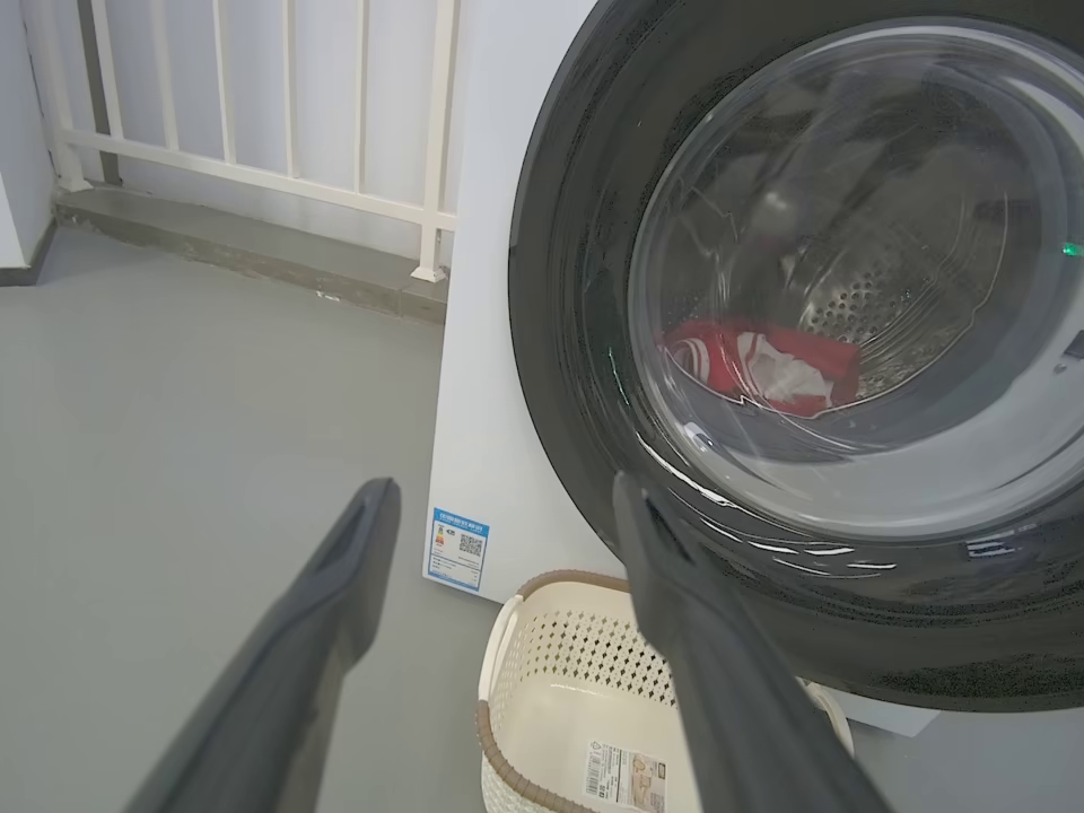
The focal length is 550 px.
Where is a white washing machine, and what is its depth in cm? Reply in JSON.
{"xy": [691, 303], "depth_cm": 46.0}
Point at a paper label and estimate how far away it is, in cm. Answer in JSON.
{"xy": [461, 534], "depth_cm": 56.9}
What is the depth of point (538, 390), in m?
0.44
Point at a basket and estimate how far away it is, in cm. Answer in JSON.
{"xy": [576, 718], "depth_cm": 52.5}
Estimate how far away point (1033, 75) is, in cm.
30.1
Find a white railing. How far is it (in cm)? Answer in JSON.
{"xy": [436, 221], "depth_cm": 115.8}
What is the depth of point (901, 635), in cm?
43.3
